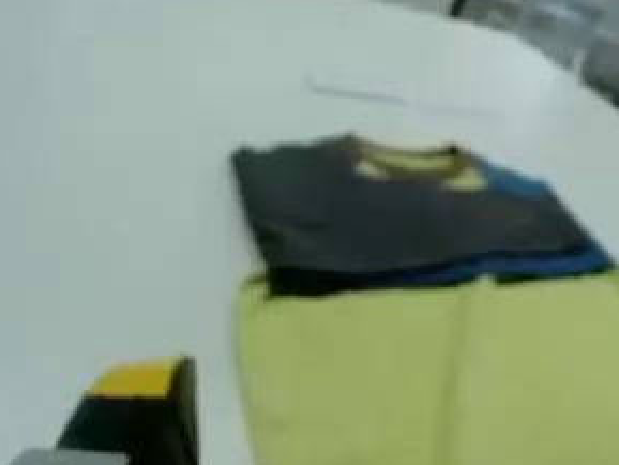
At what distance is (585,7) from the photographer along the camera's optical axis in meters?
1.983

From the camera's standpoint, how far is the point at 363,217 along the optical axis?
1.141 feet

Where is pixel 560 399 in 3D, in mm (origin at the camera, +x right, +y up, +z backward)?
(149, -113, -244)

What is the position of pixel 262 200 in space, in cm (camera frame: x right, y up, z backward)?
(-3.6, 2.3, -34.2)

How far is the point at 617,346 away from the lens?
0.283 meters

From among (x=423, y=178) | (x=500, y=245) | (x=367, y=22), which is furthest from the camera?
(x=367, y=22)

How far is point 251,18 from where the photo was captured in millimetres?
708

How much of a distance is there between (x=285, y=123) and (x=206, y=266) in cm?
21.6

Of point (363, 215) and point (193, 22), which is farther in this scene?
point (193, 22)

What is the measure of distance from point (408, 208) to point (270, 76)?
27.3 cm

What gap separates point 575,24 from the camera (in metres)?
1.981

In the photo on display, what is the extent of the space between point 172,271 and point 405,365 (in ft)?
0.504

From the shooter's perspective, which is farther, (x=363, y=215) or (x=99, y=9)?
(x=99, y=9)

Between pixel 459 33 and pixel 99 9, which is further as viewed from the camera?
pixel 459 33

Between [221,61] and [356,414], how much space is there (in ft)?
1.508

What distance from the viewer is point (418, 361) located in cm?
26.0

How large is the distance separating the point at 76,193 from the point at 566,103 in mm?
824

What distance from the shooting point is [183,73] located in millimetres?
496

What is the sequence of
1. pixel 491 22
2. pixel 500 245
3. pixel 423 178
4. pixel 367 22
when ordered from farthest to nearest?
pixel 491 22, pixel 367 22, pixel 423 178, pixel 500 245

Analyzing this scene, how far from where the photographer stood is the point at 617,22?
3.309 meters

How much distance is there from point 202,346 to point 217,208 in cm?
11.9

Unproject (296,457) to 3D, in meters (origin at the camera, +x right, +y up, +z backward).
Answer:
(-0.013, -0.108, -0.204)

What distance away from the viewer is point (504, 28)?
81.49 inches
